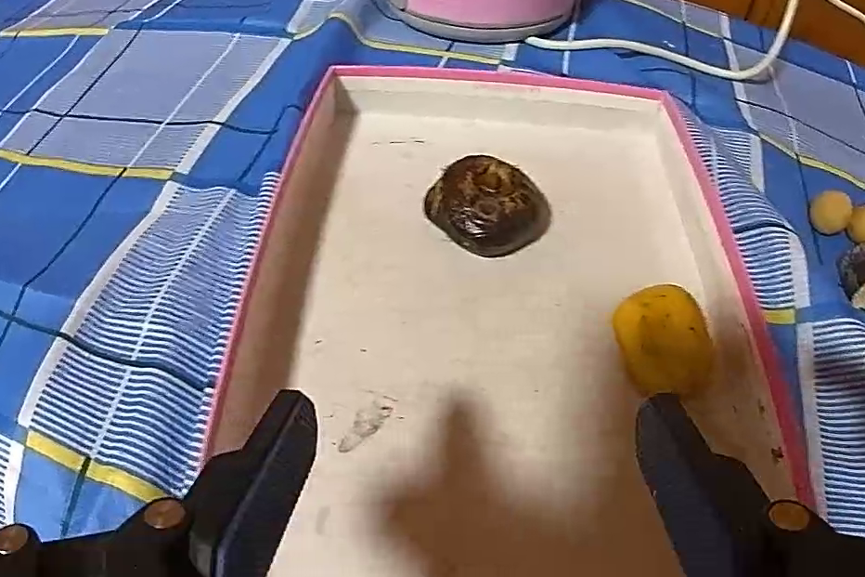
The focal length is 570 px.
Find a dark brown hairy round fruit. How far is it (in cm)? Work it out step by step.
Position in the image: (486, 204)
Opposite edges: (445, 168), (529, 243)
Size in pixels = sqrt((529 - 445)**2 + (243 - 168)**2) = 113 px
Real size ~ 4.9 cm
Depth = focal length * real size / size in pixels = 570 * 4.9 / 113 = 24.7 cm
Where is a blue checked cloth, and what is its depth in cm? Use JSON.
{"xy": [17, 229], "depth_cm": 23.8}
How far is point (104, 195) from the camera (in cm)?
26.2
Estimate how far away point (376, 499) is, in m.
0.173
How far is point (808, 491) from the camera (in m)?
0.155
